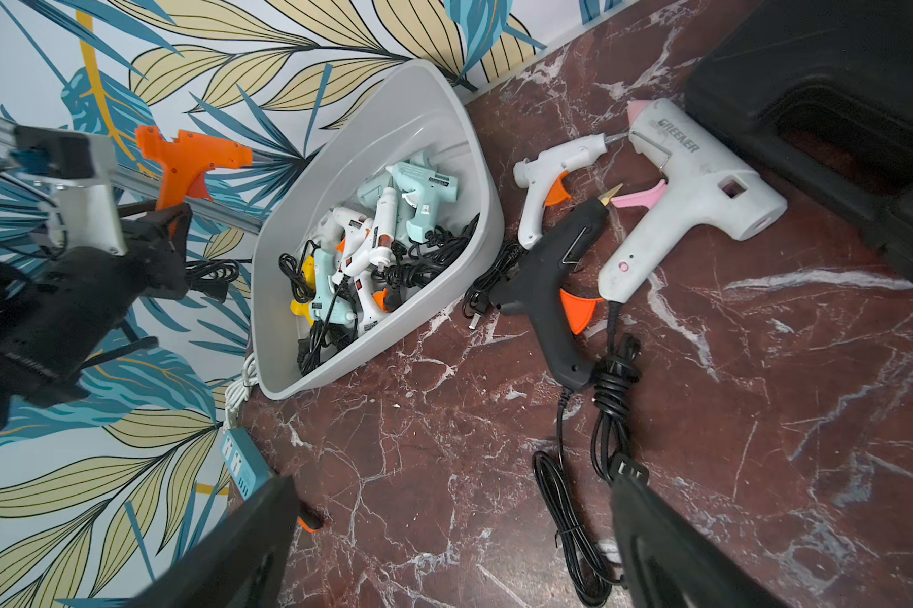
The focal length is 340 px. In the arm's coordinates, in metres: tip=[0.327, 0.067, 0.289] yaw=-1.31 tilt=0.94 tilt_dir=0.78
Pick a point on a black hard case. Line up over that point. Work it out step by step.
Black hard case: at (841, 105)
Where the gripper would land: (620, 444)
Gap right in the picture ≈ 0.175 m
Gap up in the picture ≈ 0.208 m
Picture right, in the arm's axes = (cos(yaw), sin(yaw)) = (cos(-1.31), sin(-1.31)) = (0.258, -0.966)
Picture up, in the arm's axes = (-sin(yaw), cos(yaw)) = (0.966, 0.258)
Move = gap right * picture right + gap up * picture up = 0.175 * (0.258, -0.966) + 0.208 * (0.966, 0.258) = (0.246, -0.115) m
New position = tip + move = (0.327, 0.067) + (0.246, -0.115) = (0.573, -0.048) m
Distance to move = sqrt(0.246^2 + (-0.115)^2) = 0.272 m
Already lined up (within 0.02 m)? 0.272 >= 0.02, so no
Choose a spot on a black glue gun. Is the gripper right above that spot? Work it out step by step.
Black glue gun: at (552, 273)
Where the gripper would land: (620, 444)
Gap right in the picture ≈ -0.040 m
Gap up in the picture ≈ 0.152 m
Picture right, in the arm's axes = (cos(yaw), sin(yaw)) = (cos(-1.31), sin(-1.31)) = (0.258, -0.966)
Picture up, in the arm's axes = (-sin(yaw), cos(yaw)) = (0.966, 0.258)
Move = gap right * picture right + gap up * picture up = -0.040 * (0.258, -0.966) + 0.152 * (0.966, 0.258) = (0.137, 0.078) m
New position = tip + move = (0.327, 0.067) + (0.137, 0.078) = (0.464, 0.145) m
Distance to move = sqrt(0.137^2 + 0.078^2) = 0.158 m
Lined up (within 0.02 m)? 0.158 >= 0.02, so no
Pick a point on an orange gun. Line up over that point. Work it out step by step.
Orange gun: at (188, 157)
Where the gripper would land: (620, 444)
Gap right in the picture ≈ -0.352 m
Gap up in the picture ≈ 0.270 m
Picture right, in the arm's axes = (cos(yaw), sin(yaw)) = (cos(-1.31), sin(-1.31)) = (0.258, -0.966)
Picture up, in the arm's axes = (-sin(yaw), cos(yaw)) = (0.966, 0.258)
Move = gap right * picture right + gap up * picture up = -0.352 * (0.258, -0.966) + 0.270 * (0.966, 0.258) = (0.170, 0.410) m
New position = tip + move = (0.327, 0.067) + (0.170, 0.410) = (0.497, 0.477) m
Distance to move = sqrt(0.170^2 + 0.410^2) = 0.444 m
Already lined up (within 0.02 m)? 0.444 >= 0.02, so no
